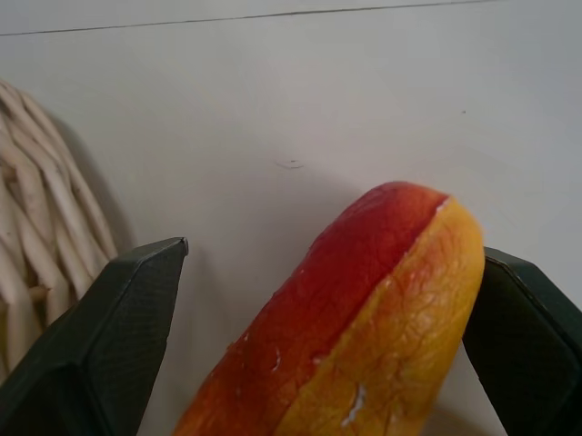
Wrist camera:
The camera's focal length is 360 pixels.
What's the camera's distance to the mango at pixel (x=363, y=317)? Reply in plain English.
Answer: It's roughly 6.1 cm from the lens.
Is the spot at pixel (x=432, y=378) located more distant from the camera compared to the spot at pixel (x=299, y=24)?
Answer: No.
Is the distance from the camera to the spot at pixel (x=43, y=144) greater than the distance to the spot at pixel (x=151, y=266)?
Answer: Yes.
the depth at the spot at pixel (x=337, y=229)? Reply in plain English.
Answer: About 7.9 cm.
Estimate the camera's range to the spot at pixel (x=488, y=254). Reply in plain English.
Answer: Roughly 8.1 cm.
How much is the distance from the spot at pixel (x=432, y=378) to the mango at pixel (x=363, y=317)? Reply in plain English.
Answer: 1.8 cm
